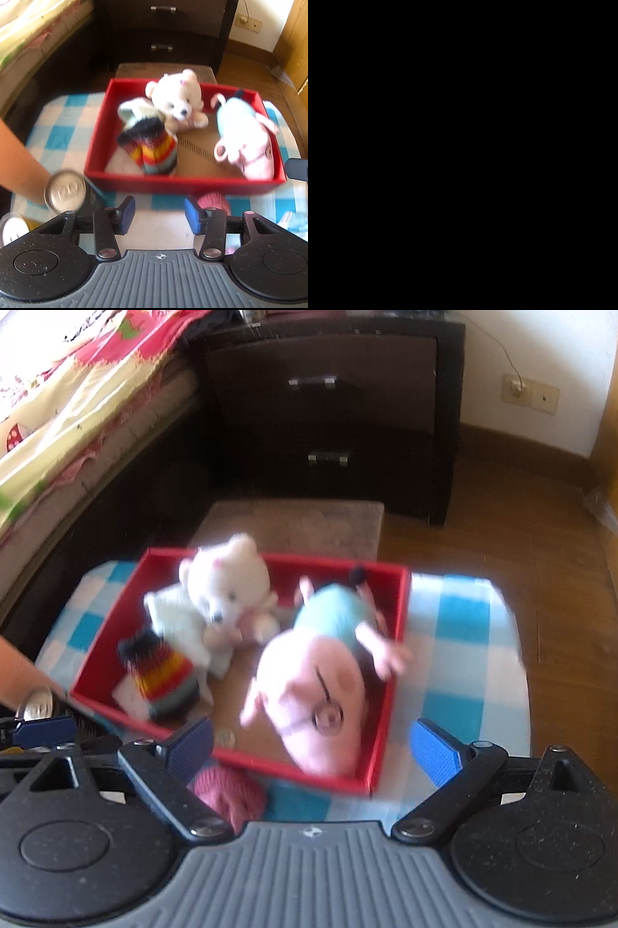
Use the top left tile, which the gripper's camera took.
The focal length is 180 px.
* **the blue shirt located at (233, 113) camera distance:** 24cm
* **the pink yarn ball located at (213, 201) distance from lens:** 22cm
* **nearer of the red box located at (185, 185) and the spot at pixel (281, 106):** the red box located at (185, 185)
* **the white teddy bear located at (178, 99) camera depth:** 26cm
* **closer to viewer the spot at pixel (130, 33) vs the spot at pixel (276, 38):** the spot at pixel (130, 33)
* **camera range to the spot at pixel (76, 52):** 50cm
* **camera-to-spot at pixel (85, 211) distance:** 18cm
